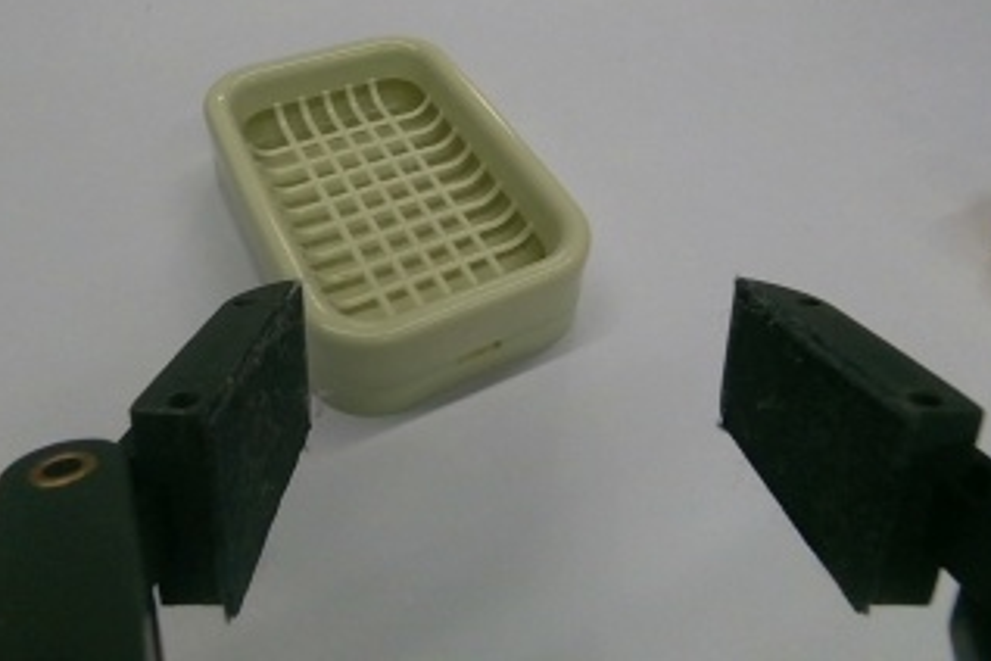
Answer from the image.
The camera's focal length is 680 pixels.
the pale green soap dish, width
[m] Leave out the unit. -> 0.086
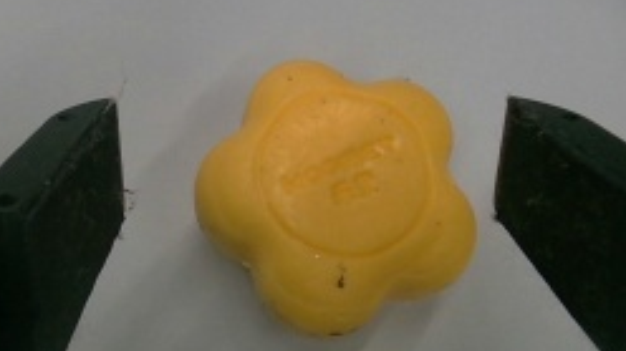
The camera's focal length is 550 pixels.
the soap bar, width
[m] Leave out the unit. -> 0.060
